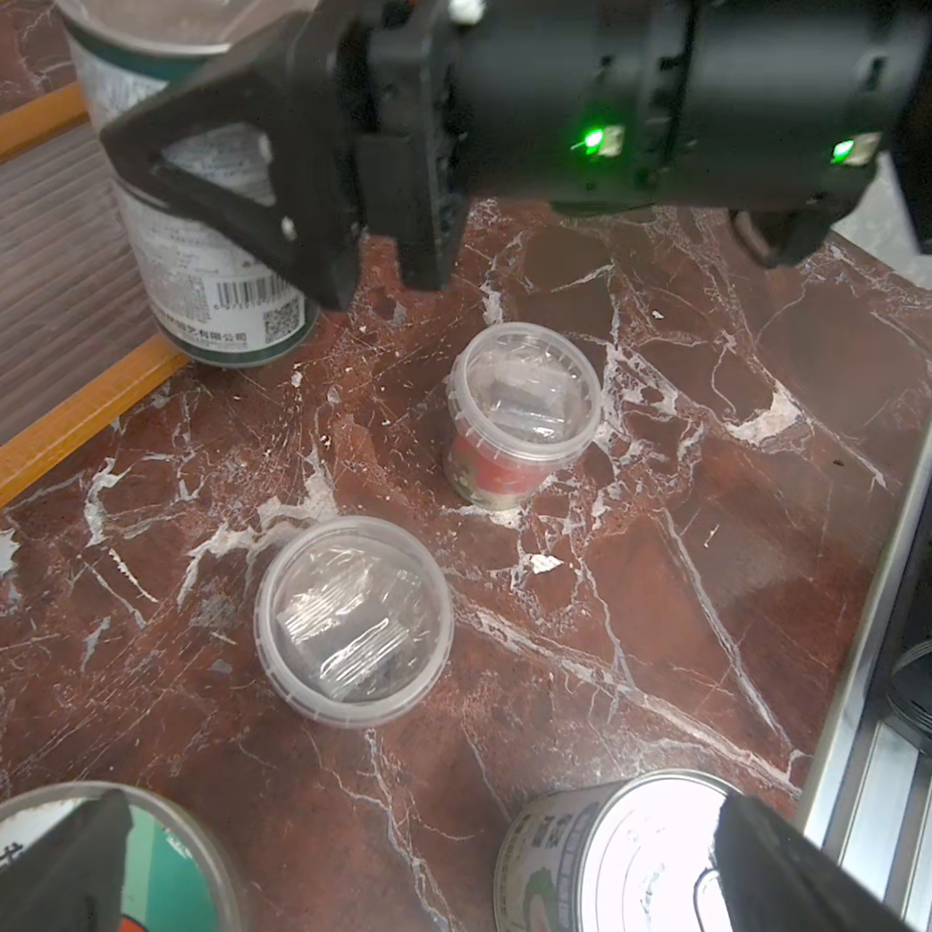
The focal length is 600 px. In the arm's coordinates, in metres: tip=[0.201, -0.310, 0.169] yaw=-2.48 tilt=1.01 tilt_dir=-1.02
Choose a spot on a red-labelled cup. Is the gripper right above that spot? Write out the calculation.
Red-labelled cup: at (524, 382)
Going straight down, the gripper lands at: (342, 852)
Error right in the image: about 0.067 m
Error up in the image: about 0.174 m
Image right, in the arm's axes = (cos(yaw), sin(yaw)) = (cos(-2.48), sin(-2.48)) = (-0.789, -0.614)
Image up, in the arm's axes = (-sin(yaw), cos(yaw)) = (0.614, -0.789)
Move = error right * image right + error up * image up = 0.067 * (-0.789, -0.614) + 0.174 * (0.614, -0.789) = (0.054, -0.178) m
New position = tip + move = (0.201, -0.310) + (0.054, -0.178) = (0.255, -0.488) m
Distance to move = sqrt(0.054^2 + (-0.178)^2) = 0.186 m
Lined up (within 0.02 m)? 0.186 >= 0.02, so no
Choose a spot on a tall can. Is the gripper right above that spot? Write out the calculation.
Tall can: at (155, 12)
Going straight down, the gripper lands at: (342, 852)
Error right in the image: about -0.076 m
Error up in the image: about 0.187 m
Image right, in the arm's axes = (cos(yaw), sin(yaw)) = (cos(-2.48), sin(-2.48)) = (-0.789, -0.614)
Image up, in the arm's axes = (-sin(yaw), cos(yaw)) = (0.614, -0.789)
Move = error right * image right + error up * image up = -0.076 * (-0.789, -0.614) + 0.187 * (0.614, -0.789) = (0.175, -0.101) m
New position = tip + move = (0.201, -0.310) + (0.175, -0.101) = (0.376, -0.411) m
Distance to move = sqrt(0.175^2 + (-0.101)^2) = 0.202 m
Lined up (within 0.02 m)? 0.202 >= 0.02, so no
